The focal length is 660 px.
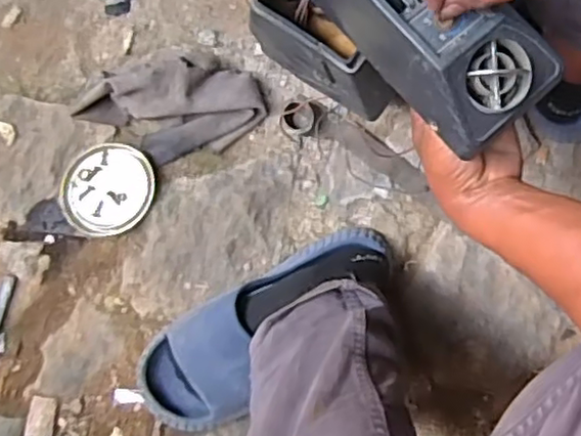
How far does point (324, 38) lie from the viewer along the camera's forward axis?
0.55 meters

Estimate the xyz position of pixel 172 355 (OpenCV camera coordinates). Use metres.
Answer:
(-0.117, 0.137, 0.752)

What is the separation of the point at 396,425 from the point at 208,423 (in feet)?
1.02

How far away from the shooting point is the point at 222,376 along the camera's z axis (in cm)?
71.0

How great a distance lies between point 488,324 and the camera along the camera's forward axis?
741 mm

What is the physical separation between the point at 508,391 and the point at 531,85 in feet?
1.39

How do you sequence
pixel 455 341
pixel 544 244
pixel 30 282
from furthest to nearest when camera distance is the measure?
pixel 30 282 > pixel 455 341 > pixel 544 244

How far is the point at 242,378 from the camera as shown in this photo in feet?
2.33

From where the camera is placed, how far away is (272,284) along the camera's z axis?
2.322 ft

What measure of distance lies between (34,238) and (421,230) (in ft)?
1.46

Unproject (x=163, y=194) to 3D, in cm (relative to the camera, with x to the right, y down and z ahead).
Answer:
(-14.3, -3.1, 80.5)

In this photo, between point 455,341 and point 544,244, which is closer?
point 544,244

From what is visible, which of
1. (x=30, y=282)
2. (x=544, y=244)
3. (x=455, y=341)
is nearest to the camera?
(x=544, y=244)

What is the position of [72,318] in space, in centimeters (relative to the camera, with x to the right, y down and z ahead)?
(-23.7, 10.5, 81.4)

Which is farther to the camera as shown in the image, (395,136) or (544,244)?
(395,136)

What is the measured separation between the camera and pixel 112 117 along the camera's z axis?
0.81 m

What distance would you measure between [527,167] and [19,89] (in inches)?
24.24

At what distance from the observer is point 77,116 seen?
811mm

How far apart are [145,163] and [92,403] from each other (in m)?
0.27

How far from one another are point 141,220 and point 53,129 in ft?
0.50

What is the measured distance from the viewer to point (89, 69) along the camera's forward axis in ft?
2.75

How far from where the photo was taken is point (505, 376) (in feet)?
2.42
